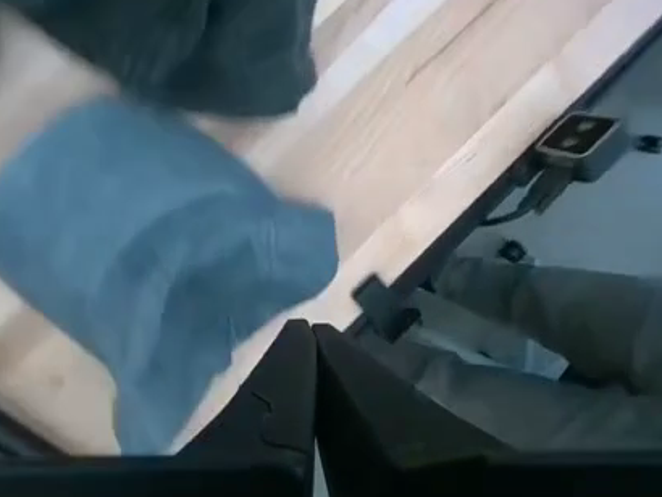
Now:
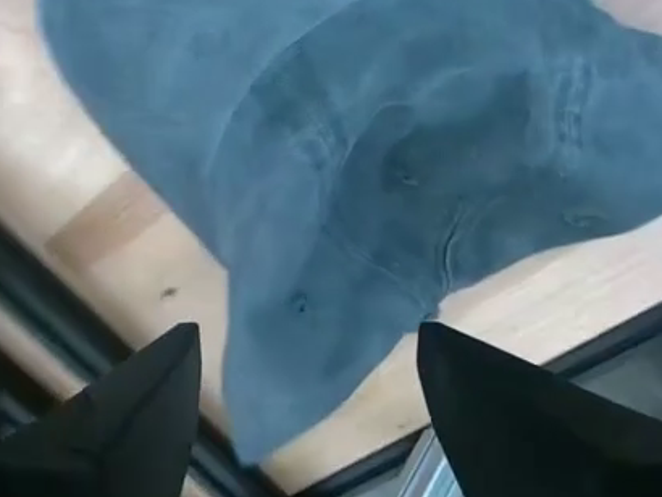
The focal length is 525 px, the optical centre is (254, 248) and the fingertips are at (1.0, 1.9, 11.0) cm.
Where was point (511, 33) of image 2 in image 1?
[239, 216]
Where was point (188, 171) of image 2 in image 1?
[76, 304]
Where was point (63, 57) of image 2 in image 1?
out of view
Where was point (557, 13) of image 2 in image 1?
[257, 202]
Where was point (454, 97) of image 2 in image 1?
[214, 249]
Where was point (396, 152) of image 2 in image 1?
[192, 280]
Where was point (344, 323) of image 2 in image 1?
[182, 374]
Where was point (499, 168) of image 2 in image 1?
[244, 278]
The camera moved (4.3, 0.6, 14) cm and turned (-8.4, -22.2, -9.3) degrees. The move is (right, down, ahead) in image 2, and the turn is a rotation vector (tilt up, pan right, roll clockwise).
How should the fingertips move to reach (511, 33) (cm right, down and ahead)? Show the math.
In image 1: (239, 216)
Lens distortion: small
Without the rotation = (239, 216) rotated by (8.4, 22.2, 9.3) degrees = (465, 147)
Shift in y = 147 − 33 = 114 px
Pixels from centre = 147 − 248 = -101 px
Depth = (focal length × move down − pixels from centre × move ahead) / shift = (525 × 0.6 − (-101) × 14) / 114 = (315 − (-1414)) / 114 = 1729 / 114 = 15.2 cm
Right of the camera ≈ 7.5 cm
Down from the camera ≈ -6.3 cm
From the fingertips = (right, down, depth) − fingertips = (7.5, -6.3, 15.2) − (1.0, 1.9, 11.0) = (6.5, -8.2, 4.2) cm
Is that point where the fingertips would close? no
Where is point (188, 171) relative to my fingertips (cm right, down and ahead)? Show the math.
In image 1: (76, 304)
Lens distortion: small
Without the rotation = (76, 304) rotated by (8.4, 22.2, 9.3) degrees = (285, 214)
Shift in x = 285 − 188 = 97 px
Pixels from centre = 285 − 254 = 31 px
Depth = (focal length × move right − pixels from centre × move ahead) / shift = (525 × 4.3 − 31 × 14) / 97 = (2257.5 − 434) / 97 = 1823.5 / 97 = 18.8 cm
Right of the camera = (x − centre x) × depth / focal length = (188 − 254) × 18.8 / 525 = -2.4 cm
Down from the camera = (y − centre y) × depth / focal length = (171 − 248) × 18.8 / 525 = -2.8 cm
From the fingertips = (right, down, depth) − fingertips = (-2.4, -2.8, 18.8) − (1.0, 1.9, 11.0) = (-3.4, -4.7, 7.8) cm
Is that point where the fingertips would close? no
